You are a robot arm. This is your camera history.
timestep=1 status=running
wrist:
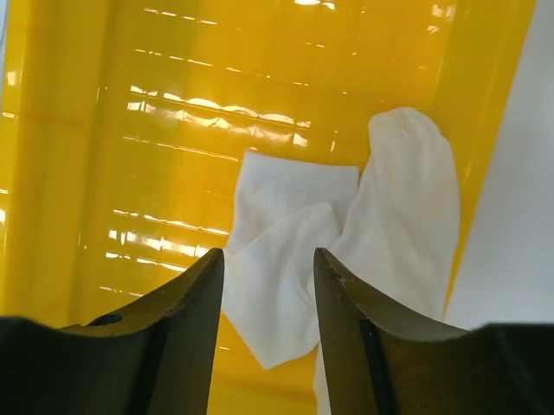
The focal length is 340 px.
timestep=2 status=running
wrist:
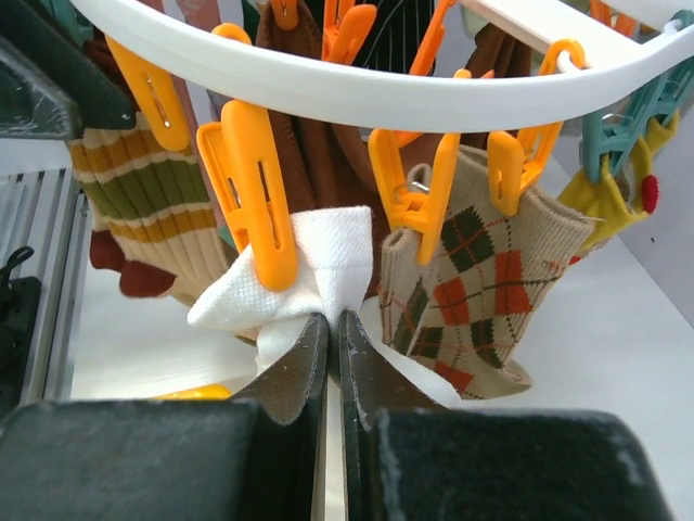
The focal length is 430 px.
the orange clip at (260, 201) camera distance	12.9 cm
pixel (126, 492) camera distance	3.0 cm
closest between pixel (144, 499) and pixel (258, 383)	pixel (144, 499)
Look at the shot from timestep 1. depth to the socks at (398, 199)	20.6 cm
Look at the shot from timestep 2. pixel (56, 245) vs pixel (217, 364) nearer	pixel (217, 364)
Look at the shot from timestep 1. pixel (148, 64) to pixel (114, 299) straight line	16.8 cm
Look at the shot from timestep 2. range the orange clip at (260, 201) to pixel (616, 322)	51.9 cm
